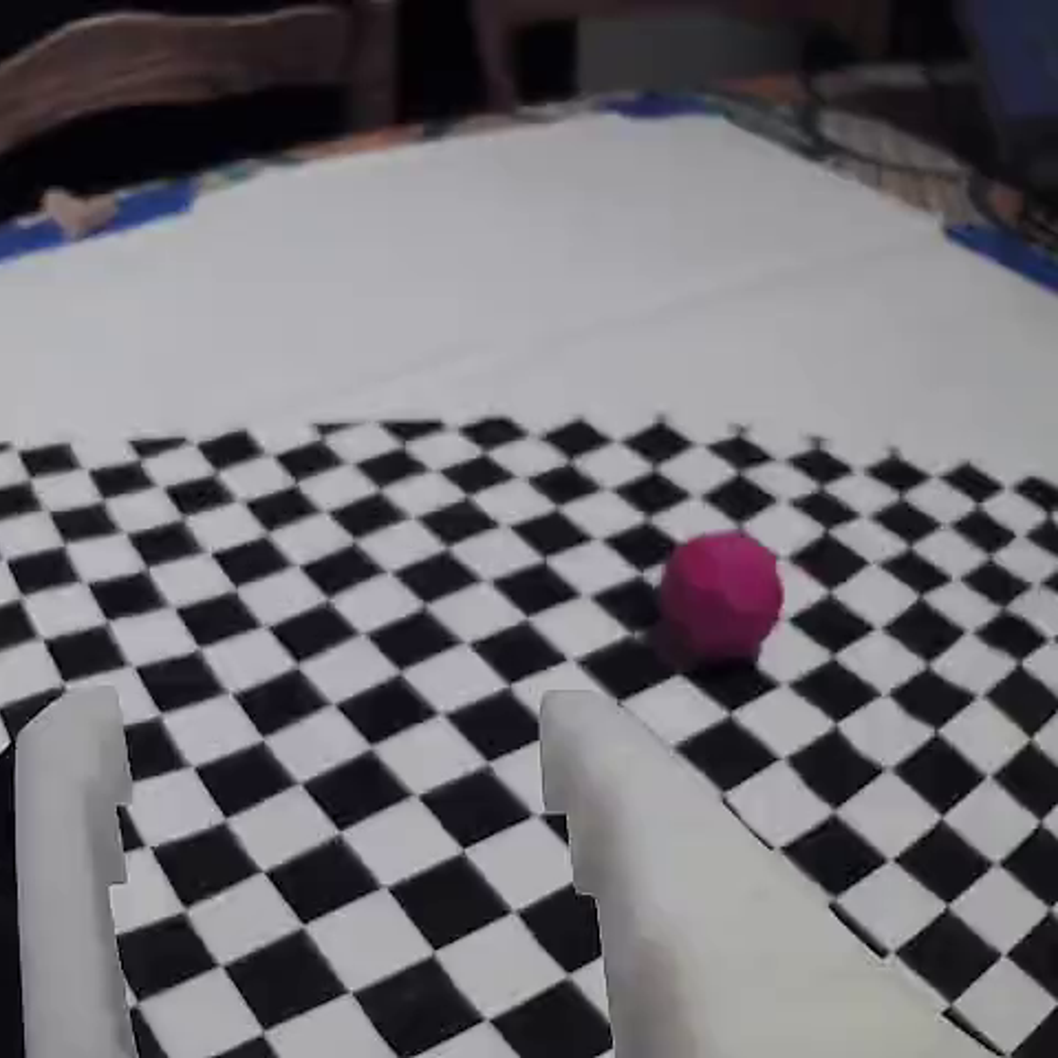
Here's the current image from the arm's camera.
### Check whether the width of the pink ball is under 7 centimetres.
yep

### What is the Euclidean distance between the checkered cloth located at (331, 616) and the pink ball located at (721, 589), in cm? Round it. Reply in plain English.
Around 11 centimetres.

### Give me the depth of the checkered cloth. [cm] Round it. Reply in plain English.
It's about 34 centimetres away.

